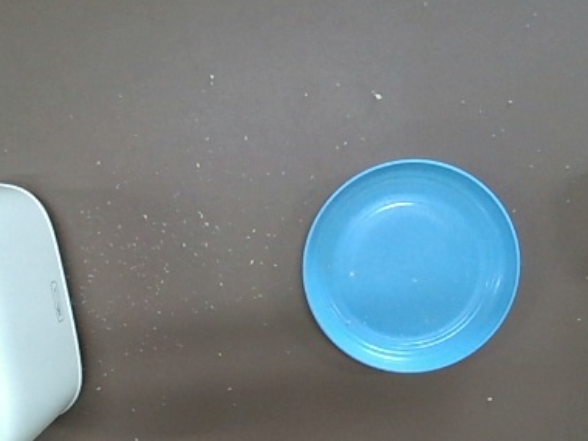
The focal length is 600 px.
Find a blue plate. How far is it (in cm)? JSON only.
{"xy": [412, 254], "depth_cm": 56.5}
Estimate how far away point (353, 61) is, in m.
0.552
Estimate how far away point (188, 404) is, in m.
0.597
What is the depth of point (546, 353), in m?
0.581
